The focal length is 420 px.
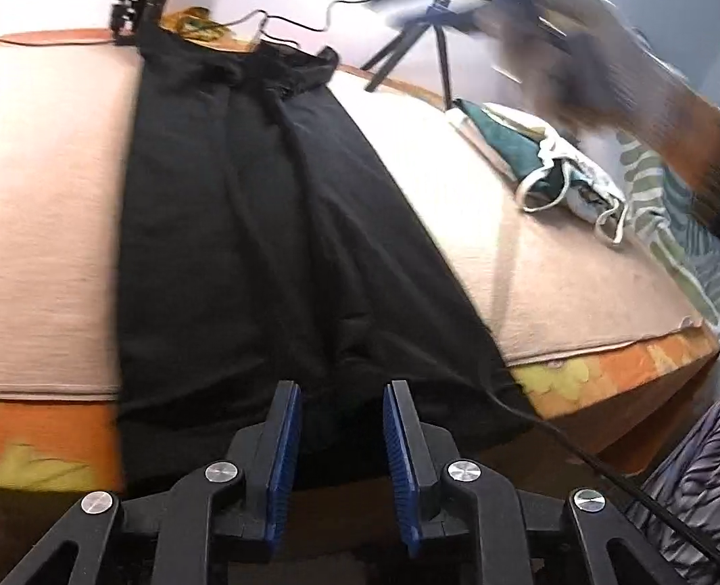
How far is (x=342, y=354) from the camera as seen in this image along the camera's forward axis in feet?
0.603

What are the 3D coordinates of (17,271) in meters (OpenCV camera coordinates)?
(-0.162, -0.009, 0.148)

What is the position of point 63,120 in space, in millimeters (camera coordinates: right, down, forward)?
(-229, -133, 241)

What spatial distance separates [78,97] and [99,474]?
0.320 m

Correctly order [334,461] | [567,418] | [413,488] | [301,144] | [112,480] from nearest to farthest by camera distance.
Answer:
[413,488]
[112,480]
[334,461]
[567,418]
[301,144]

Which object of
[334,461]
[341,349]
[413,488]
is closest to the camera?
[413,488]

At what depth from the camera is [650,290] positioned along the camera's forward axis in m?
0.457

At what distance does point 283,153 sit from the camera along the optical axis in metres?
0.297

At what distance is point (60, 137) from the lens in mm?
225

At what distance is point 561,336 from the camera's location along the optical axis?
0.930ft

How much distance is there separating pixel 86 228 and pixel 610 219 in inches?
23.79

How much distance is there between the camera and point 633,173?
2.350ft

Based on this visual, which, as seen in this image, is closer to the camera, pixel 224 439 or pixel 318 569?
pixel 224 439

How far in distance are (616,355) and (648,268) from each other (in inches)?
12.71

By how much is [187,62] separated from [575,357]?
454 millimetres

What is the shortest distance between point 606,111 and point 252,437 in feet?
0.662

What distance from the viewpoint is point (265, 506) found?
0.071 metres

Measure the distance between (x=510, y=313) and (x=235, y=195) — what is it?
198mm

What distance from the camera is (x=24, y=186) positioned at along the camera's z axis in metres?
0.182

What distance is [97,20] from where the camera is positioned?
0.405 metres

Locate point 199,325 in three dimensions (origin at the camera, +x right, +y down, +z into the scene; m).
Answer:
(-0.069, 0.014, 0.169)

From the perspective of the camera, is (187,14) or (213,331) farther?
(187,14)

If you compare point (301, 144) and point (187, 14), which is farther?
point (187, 14)
